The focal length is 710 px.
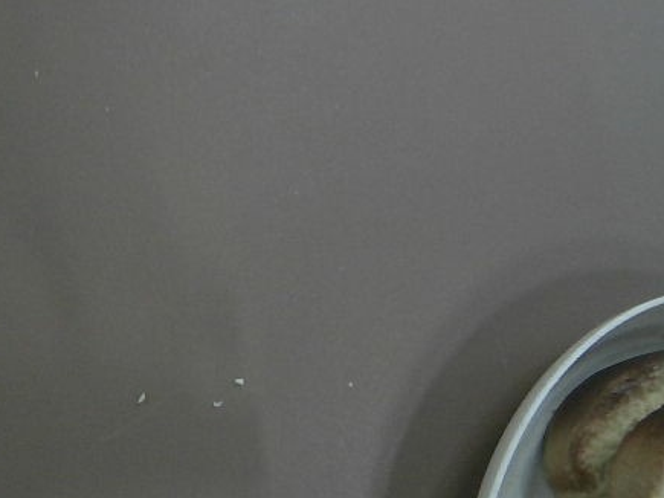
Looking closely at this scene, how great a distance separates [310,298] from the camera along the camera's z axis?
0.22 metres

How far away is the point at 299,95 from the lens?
229mm

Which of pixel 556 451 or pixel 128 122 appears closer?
pixel 128 122

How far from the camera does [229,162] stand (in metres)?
0.22

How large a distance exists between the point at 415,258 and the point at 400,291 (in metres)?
0.01

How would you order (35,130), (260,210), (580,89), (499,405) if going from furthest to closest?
(580,89)
(499,405)
(260,210)
(35,130)

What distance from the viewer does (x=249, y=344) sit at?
215 mm

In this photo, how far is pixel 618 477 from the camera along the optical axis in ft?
0.70

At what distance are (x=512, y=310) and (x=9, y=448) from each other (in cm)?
16.2

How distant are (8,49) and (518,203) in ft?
0.57

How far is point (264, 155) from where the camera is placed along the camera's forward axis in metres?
0.22

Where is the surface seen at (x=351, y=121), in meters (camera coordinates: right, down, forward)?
(0.007, -0.042, 0.235)

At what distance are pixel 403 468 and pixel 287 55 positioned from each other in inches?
5.39

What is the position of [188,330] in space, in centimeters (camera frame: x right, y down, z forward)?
(-4.2, 2.4, 20.9)

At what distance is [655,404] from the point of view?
0.773 ft

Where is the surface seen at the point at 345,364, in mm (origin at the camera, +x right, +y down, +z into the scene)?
(4, 36, 225)

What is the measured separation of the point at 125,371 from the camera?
0.662ft

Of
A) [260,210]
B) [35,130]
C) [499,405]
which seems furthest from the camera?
[499,405]

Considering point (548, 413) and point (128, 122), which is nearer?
point (128, 122)

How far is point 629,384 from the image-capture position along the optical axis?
0.24 metres

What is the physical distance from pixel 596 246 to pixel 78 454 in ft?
0.62

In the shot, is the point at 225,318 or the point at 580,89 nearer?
the point at 225,318

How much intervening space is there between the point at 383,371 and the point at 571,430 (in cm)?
6.1
